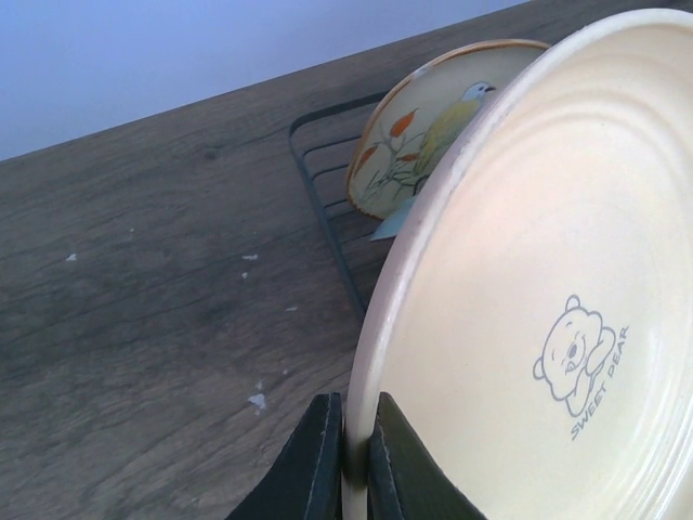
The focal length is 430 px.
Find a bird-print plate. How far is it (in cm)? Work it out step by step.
Pixel: (425, 113)
Endpoints: (350, 200), (495, 40)
Size in pixels = sqrt((495 - 350)^2 + (200 - 40)^2) = 216 px
Real size: about 16.2 cm
Distance = focal length * real size / size in pixels = 430 * 16.2 / 216 = 32.2 cm
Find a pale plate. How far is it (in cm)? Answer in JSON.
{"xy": [525, 335], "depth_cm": 12.8}
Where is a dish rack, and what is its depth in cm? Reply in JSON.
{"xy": [323, 135], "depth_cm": 49.5}
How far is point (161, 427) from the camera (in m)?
0.36
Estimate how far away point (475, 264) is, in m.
0.11
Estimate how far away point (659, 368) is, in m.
0.17
